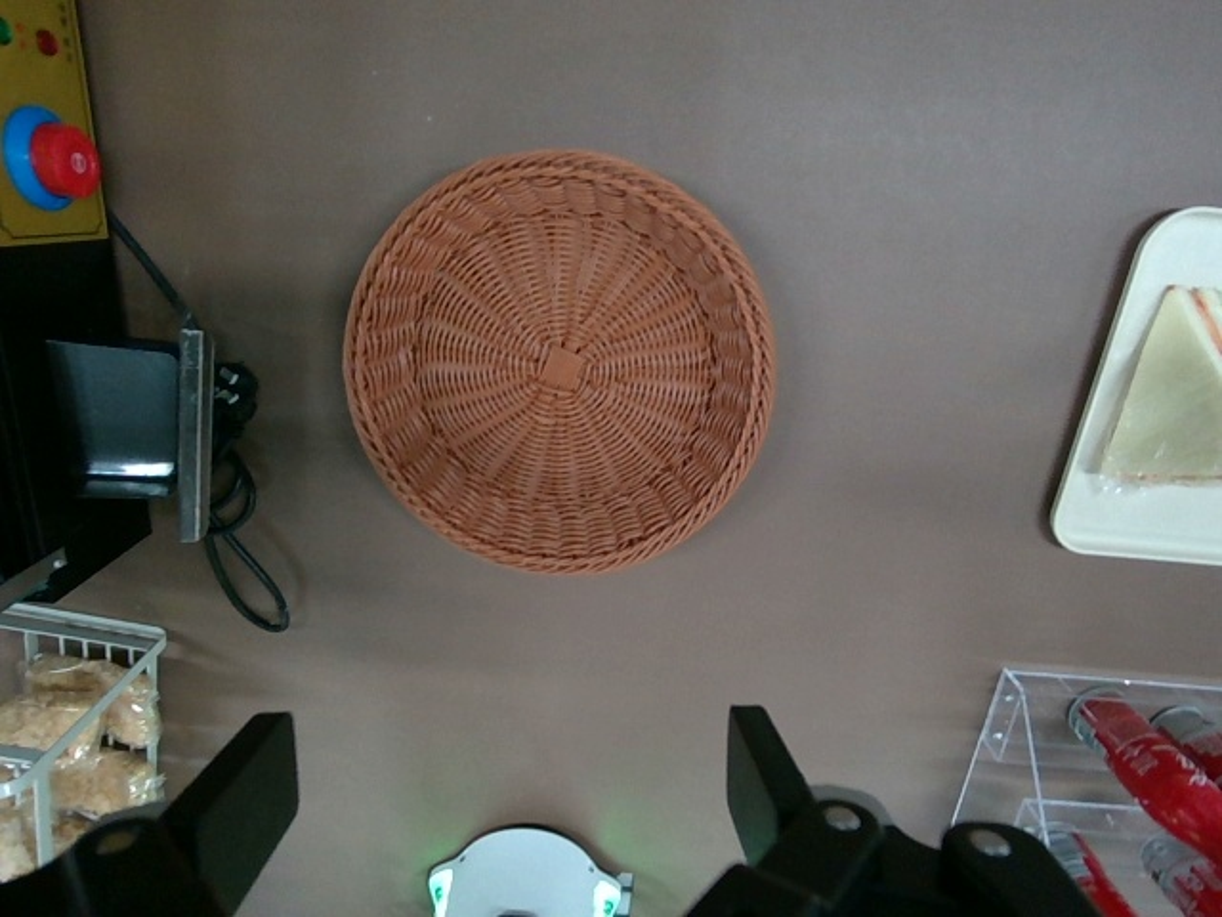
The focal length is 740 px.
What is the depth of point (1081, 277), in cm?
53.1
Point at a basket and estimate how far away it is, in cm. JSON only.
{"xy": [560, 362], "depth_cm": 54.3}
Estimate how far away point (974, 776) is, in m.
0.68
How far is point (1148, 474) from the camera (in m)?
0.58
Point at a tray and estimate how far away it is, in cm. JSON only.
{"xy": [1117, 532], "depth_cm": 59.6}
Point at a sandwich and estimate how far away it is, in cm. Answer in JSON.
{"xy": [1169, 392], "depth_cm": 55.4}
